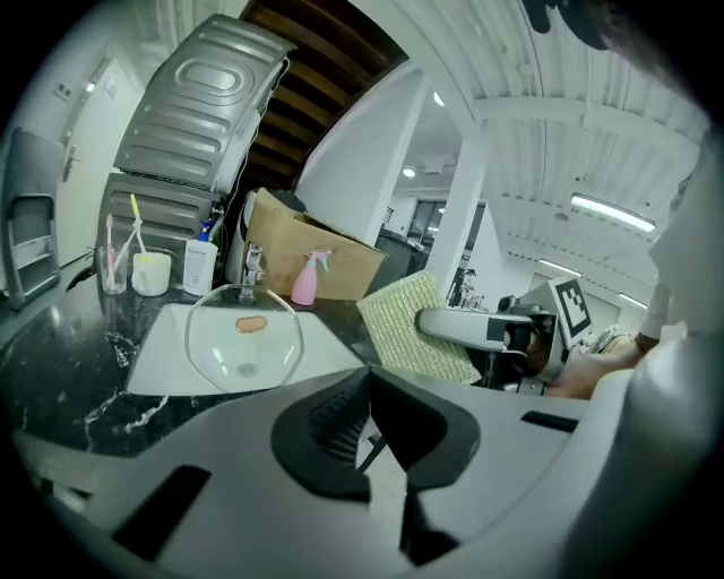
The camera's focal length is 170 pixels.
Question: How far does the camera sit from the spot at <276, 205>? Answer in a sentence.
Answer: That's 84.3 centimetres.

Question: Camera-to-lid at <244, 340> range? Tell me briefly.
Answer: 37.3 centimetres from the camera.

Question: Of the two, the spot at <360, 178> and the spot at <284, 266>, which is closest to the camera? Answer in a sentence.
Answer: It looks like the spot at <284, 266> is nearer.

